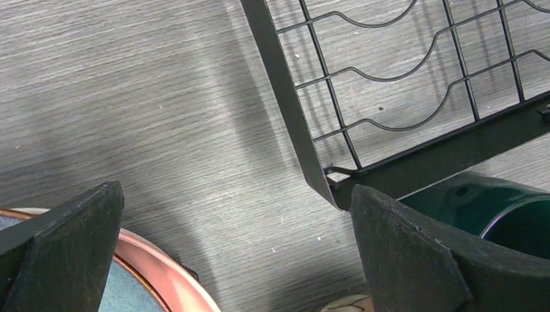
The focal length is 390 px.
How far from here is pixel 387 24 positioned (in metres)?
0.267

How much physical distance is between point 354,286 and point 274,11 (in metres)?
0.209

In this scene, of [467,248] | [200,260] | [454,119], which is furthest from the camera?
[454,119]

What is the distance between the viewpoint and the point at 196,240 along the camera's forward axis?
0.270 metres

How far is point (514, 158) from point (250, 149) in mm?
209

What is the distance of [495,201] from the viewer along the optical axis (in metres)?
0.232

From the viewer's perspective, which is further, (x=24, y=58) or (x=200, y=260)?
(x=200, y=260)

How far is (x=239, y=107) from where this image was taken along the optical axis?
0.260 m

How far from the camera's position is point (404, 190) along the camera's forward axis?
0.225 m

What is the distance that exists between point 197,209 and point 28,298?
0.186 metres

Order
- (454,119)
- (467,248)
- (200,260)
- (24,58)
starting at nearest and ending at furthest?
(467,248) → (24,58) → (200,260) → (454,119)

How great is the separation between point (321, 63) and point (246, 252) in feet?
0.458

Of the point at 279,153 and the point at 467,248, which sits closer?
the point at 467,248

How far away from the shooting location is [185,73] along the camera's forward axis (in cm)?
24.8

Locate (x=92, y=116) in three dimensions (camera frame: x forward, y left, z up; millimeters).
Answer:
(239, 116, 25)

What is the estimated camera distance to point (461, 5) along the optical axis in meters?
0.283

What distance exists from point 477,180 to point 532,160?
0.093 m

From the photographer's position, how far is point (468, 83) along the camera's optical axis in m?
0.284

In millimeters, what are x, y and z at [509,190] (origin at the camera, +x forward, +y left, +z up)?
(236, -134, -19)

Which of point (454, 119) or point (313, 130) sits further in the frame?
point (454, 119)

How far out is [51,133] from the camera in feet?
0.771

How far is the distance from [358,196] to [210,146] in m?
0.138

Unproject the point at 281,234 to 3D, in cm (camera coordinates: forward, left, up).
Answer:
(28.4, -0.4, -5.6)
